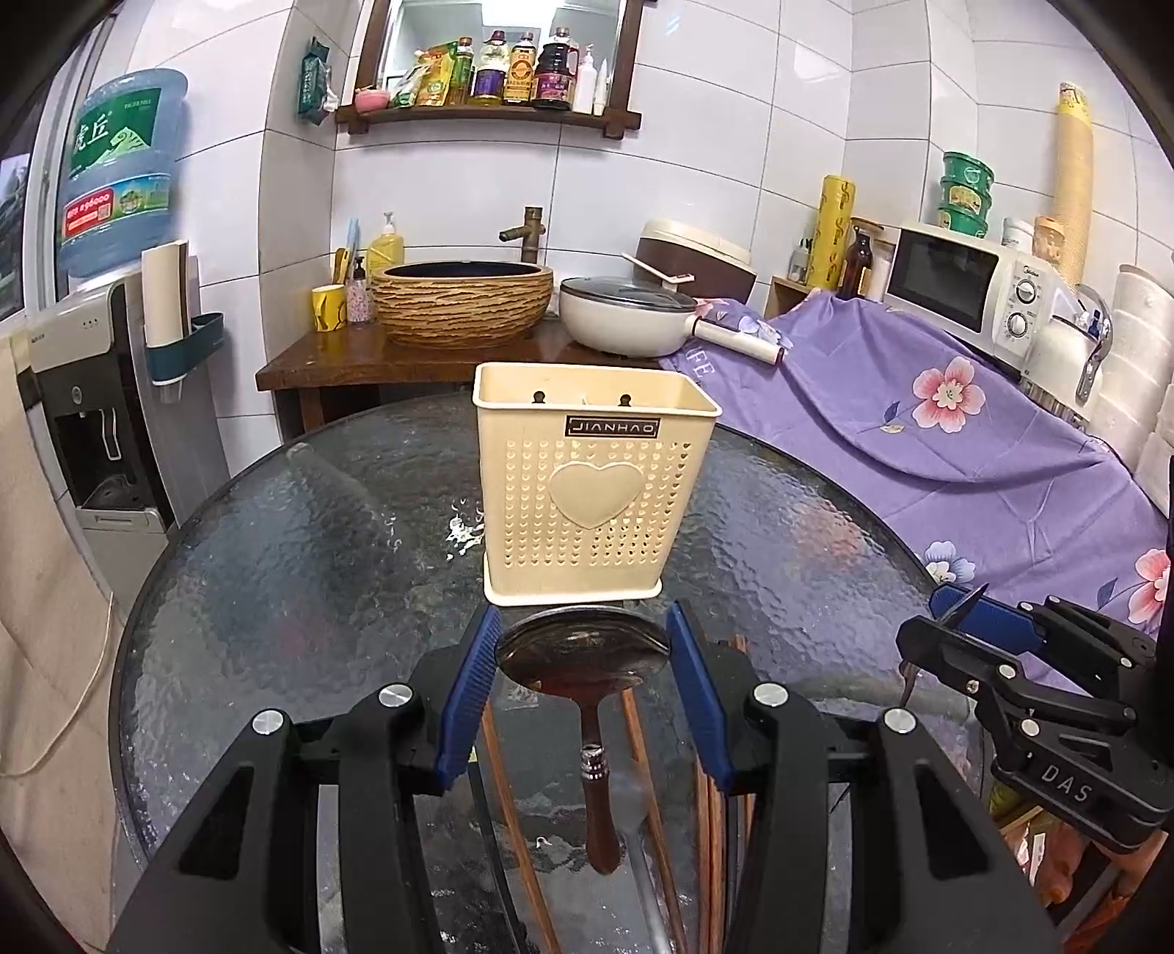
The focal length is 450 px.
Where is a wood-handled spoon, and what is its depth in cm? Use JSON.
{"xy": [587, 660], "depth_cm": 10.9}
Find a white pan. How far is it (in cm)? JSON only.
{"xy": [624, 308], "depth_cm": 76.4}
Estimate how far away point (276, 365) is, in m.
0.703
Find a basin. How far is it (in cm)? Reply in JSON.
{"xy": [461, 301], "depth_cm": 71.8}
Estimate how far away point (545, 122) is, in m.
0.856
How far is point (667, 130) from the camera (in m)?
0.912
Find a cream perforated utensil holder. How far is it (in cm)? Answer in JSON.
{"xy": [594, 485], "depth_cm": 26.7}
